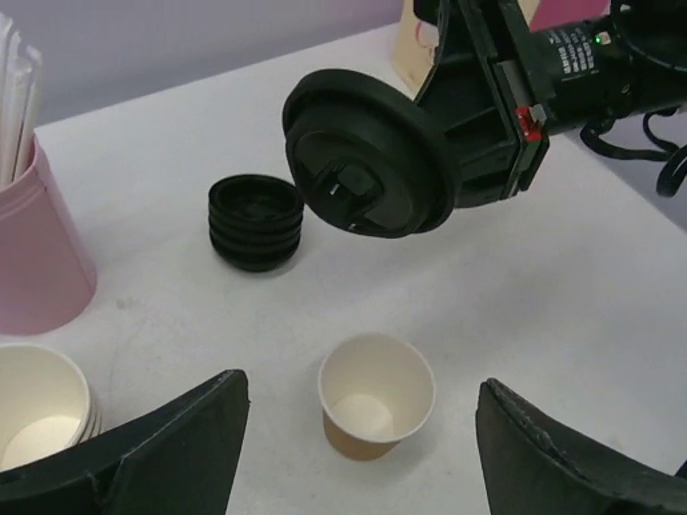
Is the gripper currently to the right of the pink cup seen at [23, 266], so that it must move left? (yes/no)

yes

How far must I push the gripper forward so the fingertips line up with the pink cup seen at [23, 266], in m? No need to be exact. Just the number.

0.19

